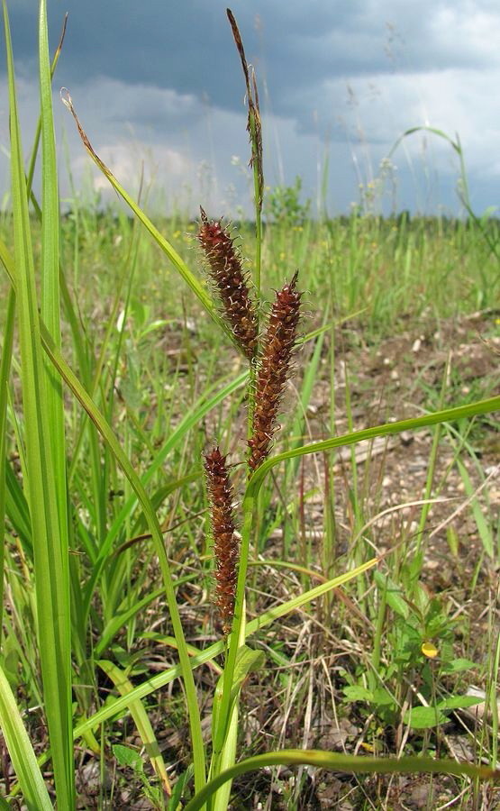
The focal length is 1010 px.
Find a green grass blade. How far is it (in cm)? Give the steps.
Location: (153, 231)
Edges: (61, 92), (238, 348)
Size in pixels = sqrt((238 - 61)^2 + (348 - 92)^2) = 311 px
Real size: about 6.0 cm
Distance = focal length * real size / size in pixels = 1010 * 6.0 / 311 = 19.5 cm
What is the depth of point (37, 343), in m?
0.209
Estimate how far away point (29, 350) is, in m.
0.207
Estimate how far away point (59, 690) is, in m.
0.224
